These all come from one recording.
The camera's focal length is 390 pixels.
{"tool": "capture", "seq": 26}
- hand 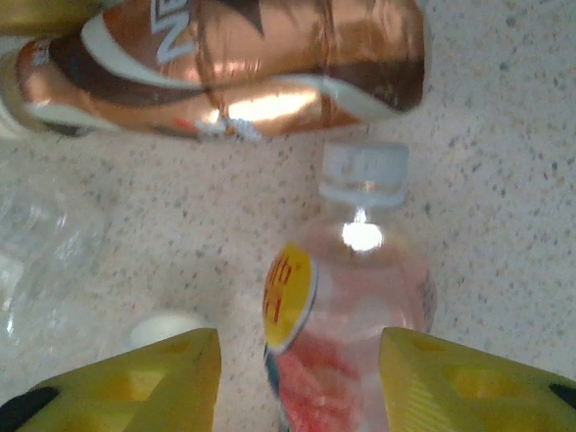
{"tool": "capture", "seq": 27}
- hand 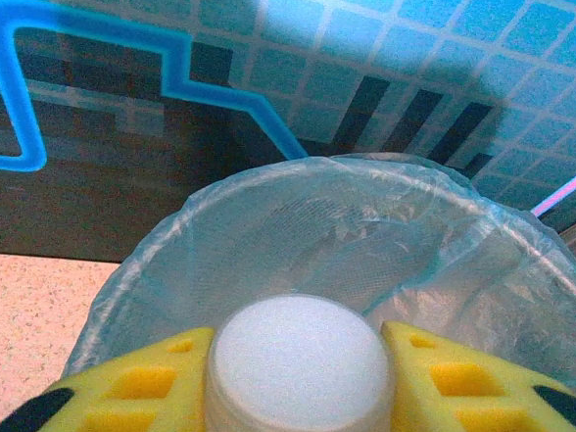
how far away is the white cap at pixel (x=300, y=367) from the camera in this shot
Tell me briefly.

It's roughly 0.074 metres from the lens.

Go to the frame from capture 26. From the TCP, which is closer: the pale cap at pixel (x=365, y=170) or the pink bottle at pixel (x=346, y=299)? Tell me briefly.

Pretty sure it's the pink bottle.

